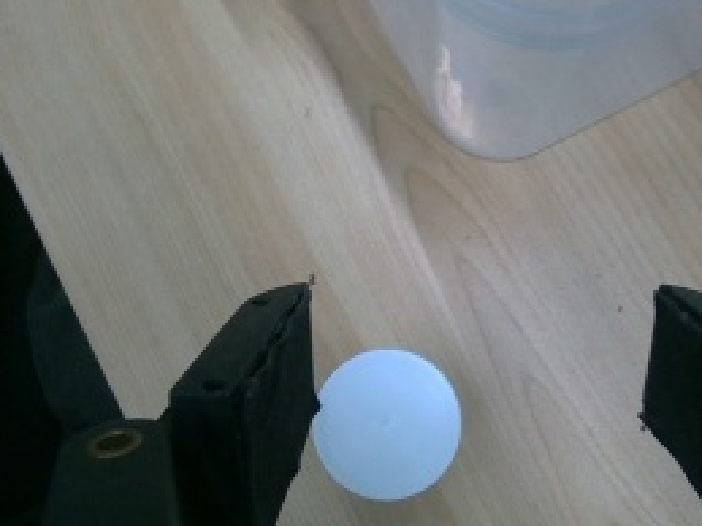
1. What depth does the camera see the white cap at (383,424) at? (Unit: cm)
15.6 cm
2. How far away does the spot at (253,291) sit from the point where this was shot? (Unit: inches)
8.8 in
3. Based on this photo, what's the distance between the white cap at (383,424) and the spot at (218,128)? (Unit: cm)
13.7 cm
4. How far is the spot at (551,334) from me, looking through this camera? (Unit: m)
0.206 m
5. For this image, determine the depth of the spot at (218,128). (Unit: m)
0.236 m
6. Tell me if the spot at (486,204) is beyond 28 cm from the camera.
no
